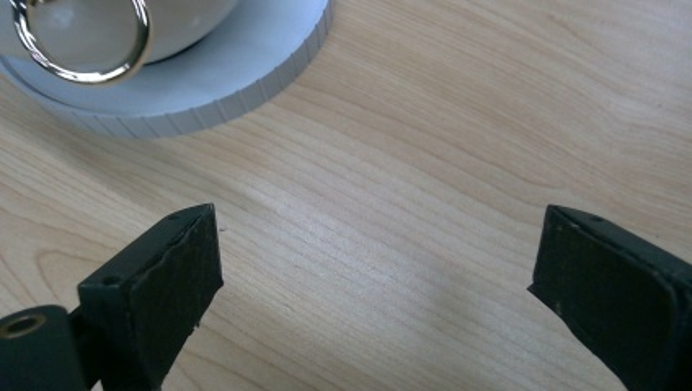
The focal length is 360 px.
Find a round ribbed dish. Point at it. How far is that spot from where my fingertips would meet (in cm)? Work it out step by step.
Where the fingertips would meet: at (373, 215), depth: about 11.2 cm
Round ribbed dish: at (195, 90), depth: about 15.1 cm
Ahead = object depth - fingertip depth = 15.1 - 11.2 = 3.9 cm
Right of the fingertips: about -7.3 cm
Down from the fingertips: about -5.1 cm
Straight-line distance = sqrt(ahead^2 + right^2 + down^2) = sqrt(3.9^2 + (-7.3)^2 + (-5.1)^2) = 9.7 cm
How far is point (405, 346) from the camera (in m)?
0.126
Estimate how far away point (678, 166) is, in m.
0.151
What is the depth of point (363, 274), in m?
0.135
